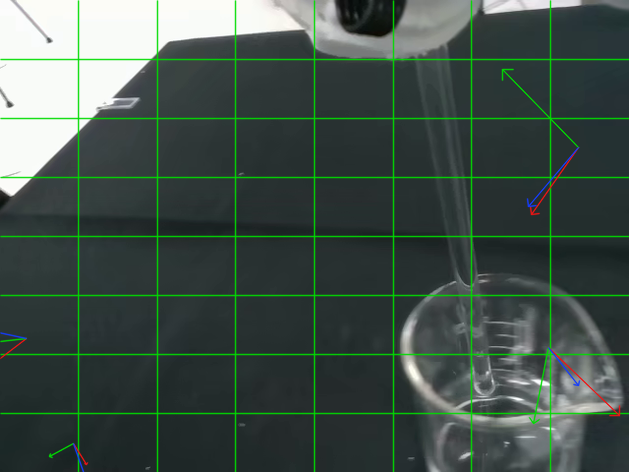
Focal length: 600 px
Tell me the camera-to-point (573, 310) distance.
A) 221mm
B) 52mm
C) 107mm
A
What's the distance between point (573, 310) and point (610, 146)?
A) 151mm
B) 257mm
B
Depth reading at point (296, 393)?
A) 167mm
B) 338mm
B
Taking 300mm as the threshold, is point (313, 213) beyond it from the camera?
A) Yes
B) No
A
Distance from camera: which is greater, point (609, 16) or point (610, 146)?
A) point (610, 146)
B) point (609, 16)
B
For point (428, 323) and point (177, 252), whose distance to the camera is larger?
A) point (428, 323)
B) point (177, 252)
B
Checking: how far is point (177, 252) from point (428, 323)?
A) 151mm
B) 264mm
B
